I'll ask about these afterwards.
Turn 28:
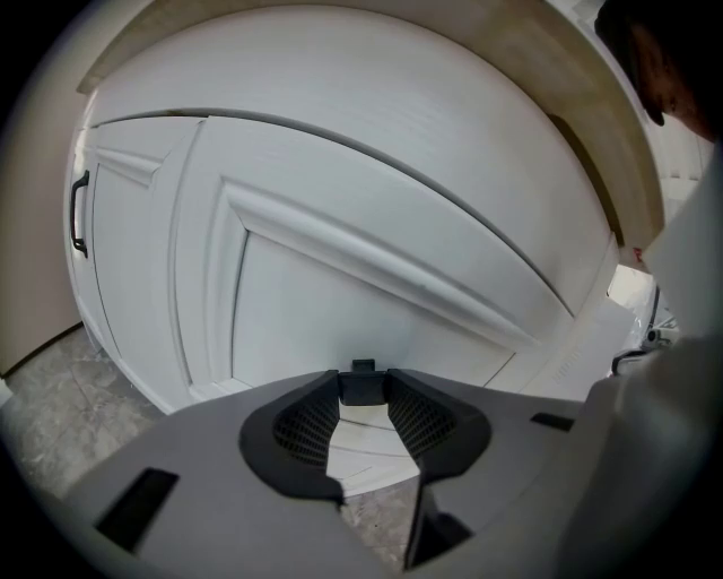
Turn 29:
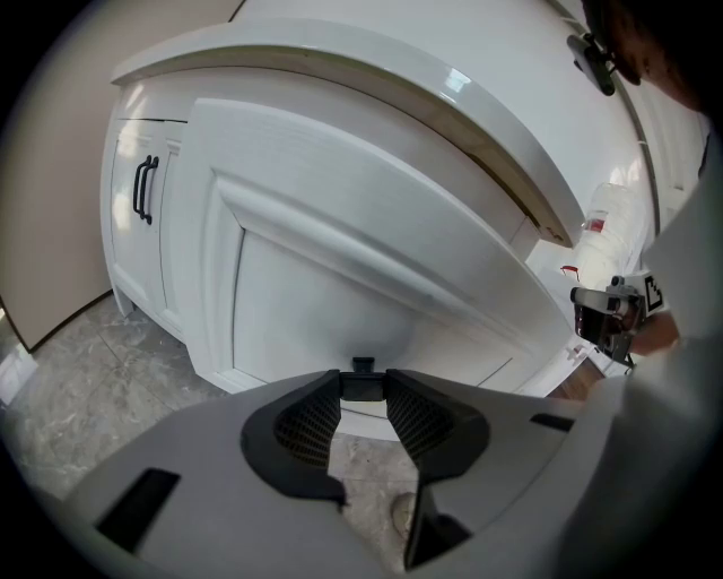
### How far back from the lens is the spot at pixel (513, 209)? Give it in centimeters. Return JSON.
{"estimate_cm": 15.9}

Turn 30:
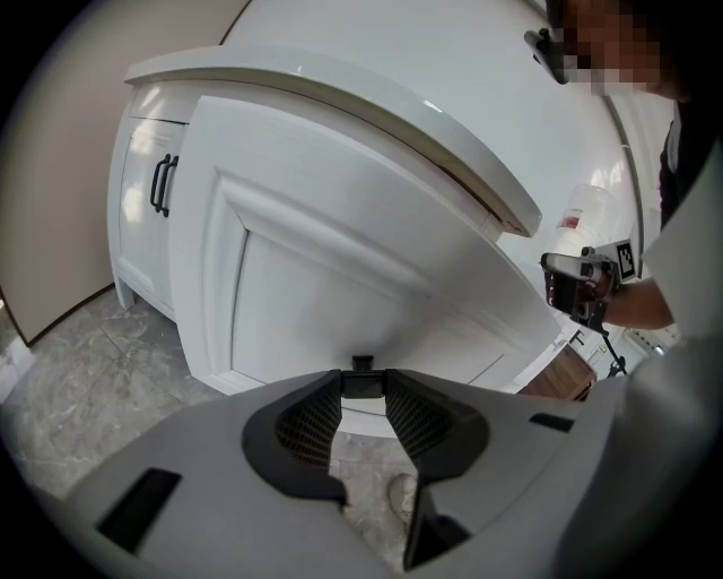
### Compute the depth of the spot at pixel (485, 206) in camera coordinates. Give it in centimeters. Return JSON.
{"estimate_cm": 21.4}

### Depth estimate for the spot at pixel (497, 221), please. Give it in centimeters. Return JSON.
{"estimate_cm": 22.6}

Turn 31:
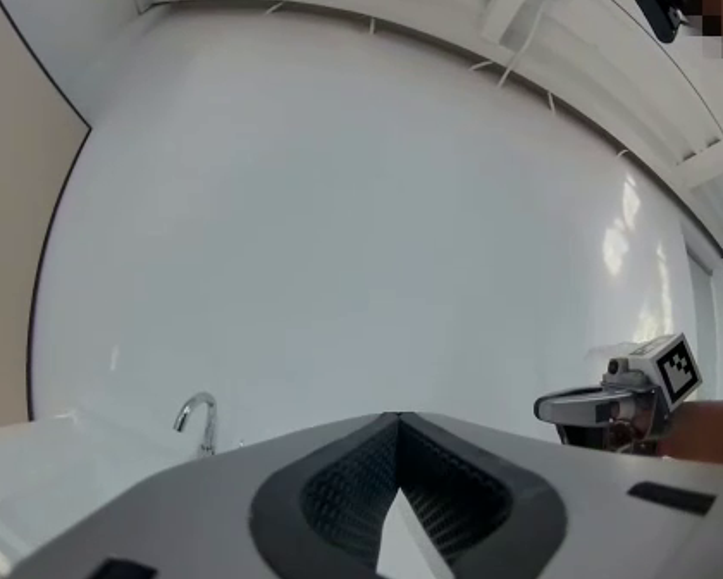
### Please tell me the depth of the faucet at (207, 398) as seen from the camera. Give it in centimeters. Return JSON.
{"estimate_cm": 63.9}

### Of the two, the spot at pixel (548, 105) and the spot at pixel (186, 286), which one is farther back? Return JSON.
{"estimate": "spot at pixel (548, 105)"}

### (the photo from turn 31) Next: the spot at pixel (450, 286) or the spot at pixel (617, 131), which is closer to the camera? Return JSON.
{"estimate": "spot at pixel (450, 286)"}

